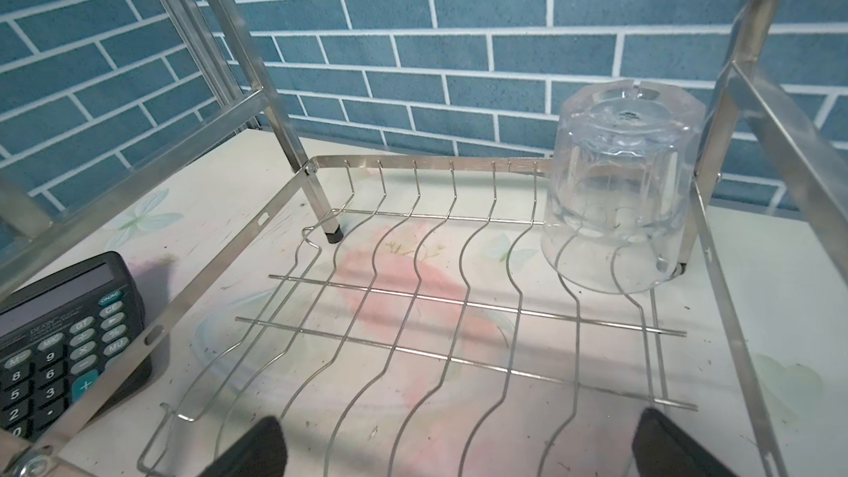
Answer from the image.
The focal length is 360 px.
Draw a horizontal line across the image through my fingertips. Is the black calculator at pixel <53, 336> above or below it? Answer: above
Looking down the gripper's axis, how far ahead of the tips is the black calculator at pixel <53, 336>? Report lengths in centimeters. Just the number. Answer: 16.5
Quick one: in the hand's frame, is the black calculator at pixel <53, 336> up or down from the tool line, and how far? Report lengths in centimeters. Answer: 11.7 down
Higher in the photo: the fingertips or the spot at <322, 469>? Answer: the fingertips
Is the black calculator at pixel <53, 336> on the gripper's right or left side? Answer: left
